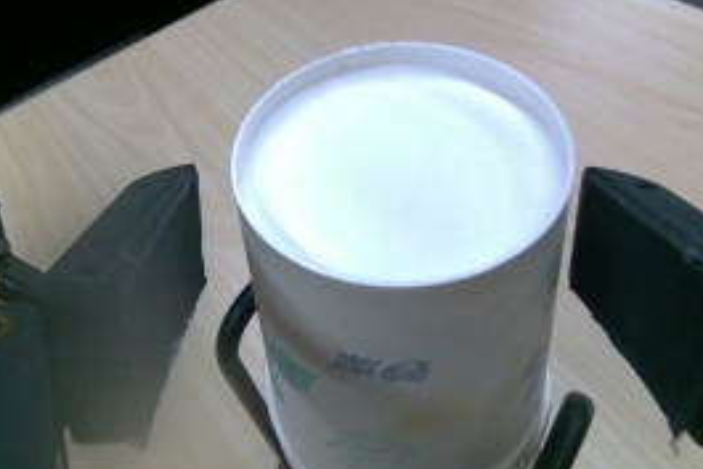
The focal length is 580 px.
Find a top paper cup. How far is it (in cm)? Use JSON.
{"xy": [399, 287], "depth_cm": 8.4}
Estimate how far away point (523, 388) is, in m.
0.110
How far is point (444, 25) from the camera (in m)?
0.435
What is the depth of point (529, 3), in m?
0.439
